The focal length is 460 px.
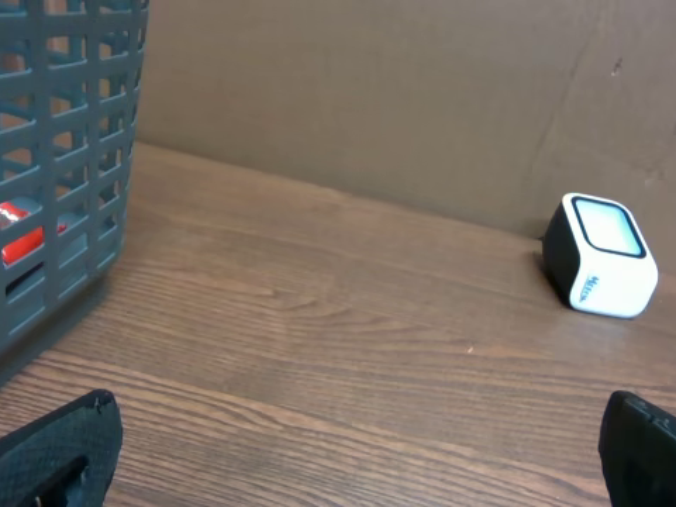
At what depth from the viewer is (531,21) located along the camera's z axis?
507mm

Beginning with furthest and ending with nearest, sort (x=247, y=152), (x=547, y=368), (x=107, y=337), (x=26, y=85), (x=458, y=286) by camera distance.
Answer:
(x=247, y=152)
(x=458, y=286)
(x=547, y=368)
(x=107, y=337)
(x=26, y=85)

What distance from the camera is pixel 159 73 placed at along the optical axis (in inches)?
23.92

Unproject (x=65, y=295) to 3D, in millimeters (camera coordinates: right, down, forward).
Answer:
(-168, 26, 286)

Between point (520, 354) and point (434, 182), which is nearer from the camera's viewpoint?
point (520, 354)

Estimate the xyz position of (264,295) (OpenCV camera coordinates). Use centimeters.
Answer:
(-6.4, 3.6, 40.0)

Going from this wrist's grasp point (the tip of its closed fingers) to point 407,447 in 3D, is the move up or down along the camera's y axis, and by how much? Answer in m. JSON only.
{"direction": "down", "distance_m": 0.091}

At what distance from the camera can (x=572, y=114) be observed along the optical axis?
54.5 centimetres

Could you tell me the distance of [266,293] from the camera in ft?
1.322

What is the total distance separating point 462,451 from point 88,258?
0.274m

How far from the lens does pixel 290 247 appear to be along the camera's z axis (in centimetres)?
47.7

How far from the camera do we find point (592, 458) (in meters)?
0.311

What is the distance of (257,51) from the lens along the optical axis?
575 millimetres

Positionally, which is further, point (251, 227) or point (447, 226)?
point (447, 226)

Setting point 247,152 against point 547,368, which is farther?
point 247,152

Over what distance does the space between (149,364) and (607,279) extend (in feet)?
1.414

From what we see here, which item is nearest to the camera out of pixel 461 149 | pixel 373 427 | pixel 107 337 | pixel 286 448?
pixel 286 448

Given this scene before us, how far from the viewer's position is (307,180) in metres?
0.641

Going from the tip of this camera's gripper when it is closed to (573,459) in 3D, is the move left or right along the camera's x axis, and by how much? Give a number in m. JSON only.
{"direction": "right", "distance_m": 0.161}

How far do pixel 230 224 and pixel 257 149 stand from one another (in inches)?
7.11

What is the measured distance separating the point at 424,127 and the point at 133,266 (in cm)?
38.3

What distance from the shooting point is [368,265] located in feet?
1.562

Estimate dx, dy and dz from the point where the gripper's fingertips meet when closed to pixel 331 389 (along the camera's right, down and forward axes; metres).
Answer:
(-0.007, 0.062, 0.227)

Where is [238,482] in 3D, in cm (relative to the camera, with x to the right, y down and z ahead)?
(-5.4, 12.6, 25.2)

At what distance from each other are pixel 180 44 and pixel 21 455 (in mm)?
613

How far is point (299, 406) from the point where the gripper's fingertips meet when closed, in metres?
0.221

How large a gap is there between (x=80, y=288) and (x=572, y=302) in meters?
0.450
